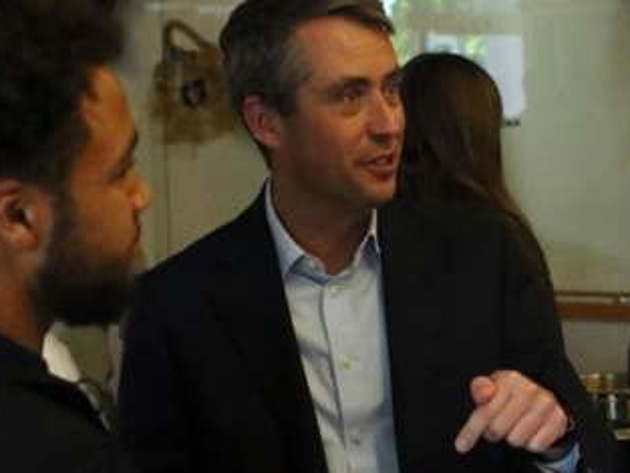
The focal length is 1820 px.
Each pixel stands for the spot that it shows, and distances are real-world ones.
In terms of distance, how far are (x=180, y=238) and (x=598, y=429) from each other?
17.0ft

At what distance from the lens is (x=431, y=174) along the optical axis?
3.56 m

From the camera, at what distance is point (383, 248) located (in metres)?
2.52

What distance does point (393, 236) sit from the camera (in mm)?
2539

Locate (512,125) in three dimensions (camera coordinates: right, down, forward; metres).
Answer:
(0.72, -0.40, 6.63)

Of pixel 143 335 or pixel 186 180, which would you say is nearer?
pixel 143 335

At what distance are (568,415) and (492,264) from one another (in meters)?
0.27

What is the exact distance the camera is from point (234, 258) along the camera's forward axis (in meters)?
2.50

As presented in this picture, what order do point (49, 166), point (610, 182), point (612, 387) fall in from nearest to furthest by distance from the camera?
point (49, 166) < point (612, 387) < point (610, 182)

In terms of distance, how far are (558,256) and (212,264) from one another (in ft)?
13.8

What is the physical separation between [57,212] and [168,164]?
5.80 m

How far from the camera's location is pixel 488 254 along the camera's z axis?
2.54 meters

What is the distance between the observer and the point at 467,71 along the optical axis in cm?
360

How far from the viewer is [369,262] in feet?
8.33

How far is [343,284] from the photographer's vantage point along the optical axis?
2515 millimetres

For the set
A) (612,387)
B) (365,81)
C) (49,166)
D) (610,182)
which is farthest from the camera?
(610,182)

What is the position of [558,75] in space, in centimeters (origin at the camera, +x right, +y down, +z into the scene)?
(87, -58, 653)

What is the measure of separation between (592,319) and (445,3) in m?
1.31

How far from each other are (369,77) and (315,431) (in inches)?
20.8

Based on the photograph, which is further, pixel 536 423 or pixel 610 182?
pixel 610 182

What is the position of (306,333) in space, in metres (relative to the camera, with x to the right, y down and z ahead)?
(-0.01, 0.13, 2.49)

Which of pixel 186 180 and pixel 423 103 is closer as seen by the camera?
pixel 423 103

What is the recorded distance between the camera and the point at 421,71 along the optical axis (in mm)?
3628
